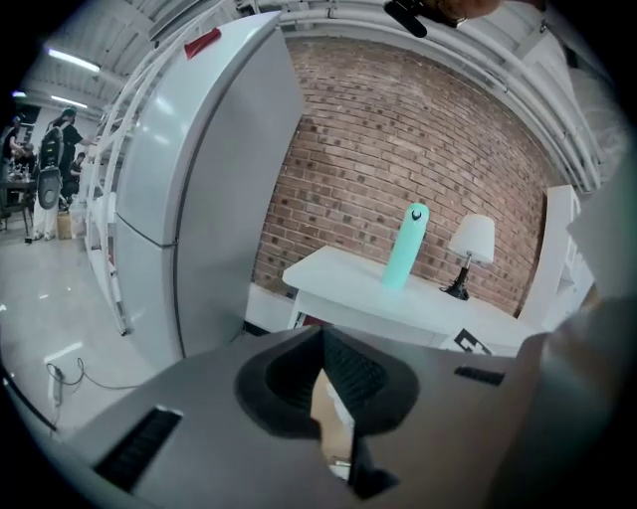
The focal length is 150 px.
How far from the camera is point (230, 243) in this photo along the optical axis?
541 mm

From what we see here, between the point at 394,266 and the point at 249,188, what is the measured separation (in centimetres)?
57.8

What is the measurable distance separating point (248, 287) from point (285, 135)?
0.829 metres

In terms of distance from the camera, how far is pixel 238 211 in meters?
0.521

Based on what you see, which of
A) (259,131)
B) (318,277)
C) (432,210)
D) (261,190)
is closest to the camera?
(318,277)

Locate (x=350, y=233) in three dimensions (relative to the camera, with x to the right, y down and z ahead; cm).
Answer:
(16.0, -11.8, 76.9)

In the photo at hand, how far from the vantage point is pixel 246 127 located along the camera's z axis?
1.213 feet

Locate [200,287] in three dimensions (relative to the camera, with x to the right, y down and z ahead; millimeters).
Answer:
(-423, 114, 441)

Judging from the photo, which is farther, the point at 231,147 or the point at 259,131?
the point at 259,131

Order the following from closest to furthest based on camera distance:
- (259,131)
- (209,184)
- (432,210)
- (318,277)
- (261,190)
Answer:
(318,277) → (209,184) → (259,131) → (261,190) → (432,210)

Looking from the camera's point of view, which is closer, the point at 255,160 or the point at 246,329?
the point at 255,160

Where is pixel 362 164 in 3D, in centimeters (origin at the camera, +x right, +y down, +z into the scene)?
(22.4, -48.4, 70.6)

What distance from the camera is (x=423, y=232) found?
32.6 cm

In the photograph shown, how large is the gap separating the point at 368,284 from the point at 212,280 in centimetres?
55.1

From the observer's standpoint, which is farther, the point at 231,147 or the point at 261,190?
the point at 261,190

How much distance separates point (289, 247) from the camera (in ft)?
2.685

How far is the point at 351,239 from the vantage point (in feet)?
2.535

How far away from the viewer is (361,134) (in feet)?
2.220

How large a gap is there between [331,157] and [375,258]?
23.48 inches

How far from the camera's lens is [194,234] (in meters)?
0.359

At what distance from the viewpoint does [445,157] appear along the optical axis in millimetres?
626

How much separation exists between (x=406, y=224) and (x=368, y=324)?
0.824 feet

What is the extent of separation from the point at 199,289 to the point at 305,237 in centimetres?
54.6
